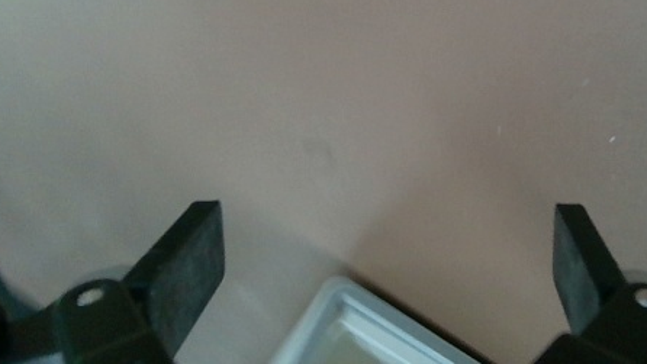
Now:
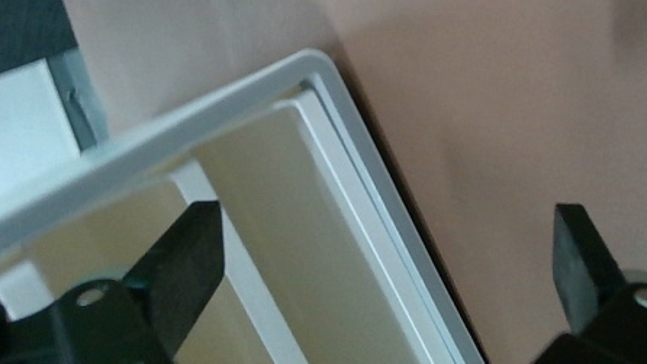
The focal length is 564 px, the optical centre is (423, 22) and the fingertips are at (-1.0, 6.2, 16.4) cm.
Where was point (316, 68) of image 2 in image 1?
[340, 289]
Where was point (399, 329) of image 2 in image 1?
out of view
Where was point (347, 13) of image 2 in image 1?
[337, 242]
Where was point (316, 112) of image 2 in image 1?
[359, 321]
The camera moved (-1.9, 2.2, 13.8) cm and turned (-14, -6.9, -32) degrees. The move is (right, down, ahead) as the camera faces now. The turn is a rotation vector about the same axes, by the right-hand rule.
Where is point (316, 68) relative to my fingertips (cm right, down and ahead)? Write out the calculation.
In image 1: (340, 289)
Lens distortion: small, but there's too little parallax to triangulate reliably
Estimated depth ≈ 28.7 cm
Right of the camera = (x - centre x) * depth / focal length = (316 - 423) * 28.7 / 564 = -5.4 cm
Down from the camera = (y - centre y) * depth / focal length = (68 - 22) * 28.7 / 564 = 2.3 cm
Offset = (right, down, depth) - fingertips = (-5.4, 2.3, 28.7) - (-1.0, 6.2, 16.4) = (-4.4, -3.9, 12.3) cm
Between the fingers? no
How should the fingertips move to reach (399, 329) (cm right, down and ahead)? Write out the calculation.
In image 1: out of view, so can't triangulate
Estimated depth ≈ 29.5 cm
Right of the camera ≈ -1.3 cm
Down from the camera ≈ 16.3 cm
Offset = (right, down, depth) - fingertips = (-1.3, 16.3, 29.5) - (-1.0, 6.2, 16.4) = (-0.3, 10.1, 13.1) cm
Between the fingers? no
